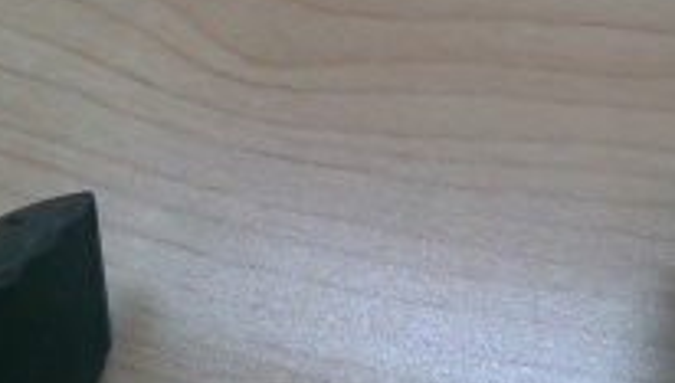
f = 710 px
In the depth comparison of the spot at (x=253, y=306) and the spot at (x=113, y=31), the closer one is the spot at (x=253, y=306).
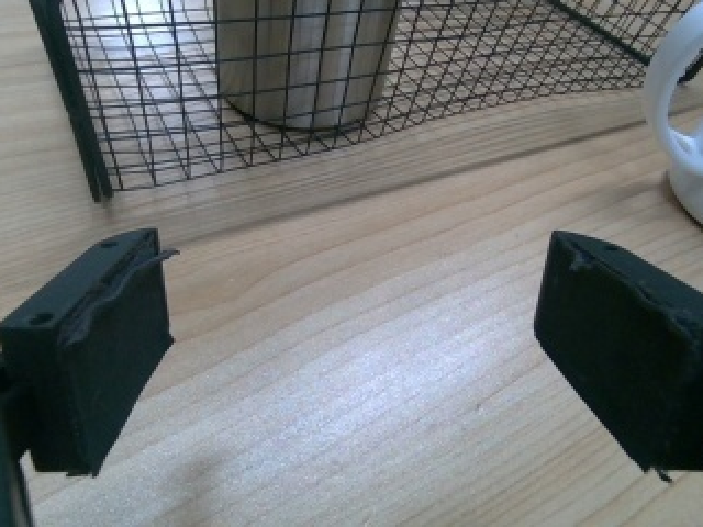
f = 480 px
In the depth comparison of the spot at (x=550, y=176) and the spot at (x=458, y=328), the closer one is the spot at (x=458, y=328).
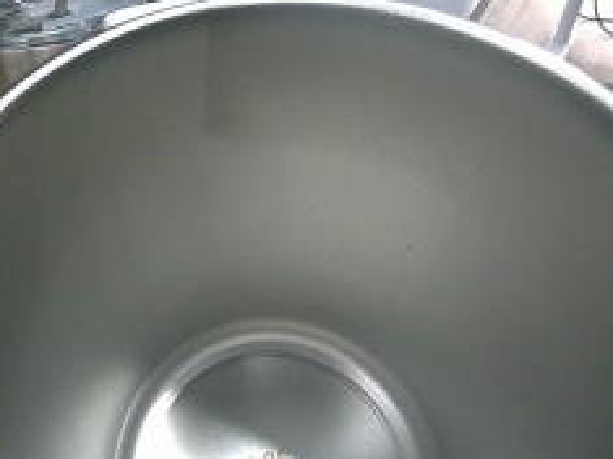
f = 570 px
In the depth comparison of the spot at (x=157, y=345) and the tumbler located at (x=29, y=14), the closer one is the spot at (x=157, y=345).
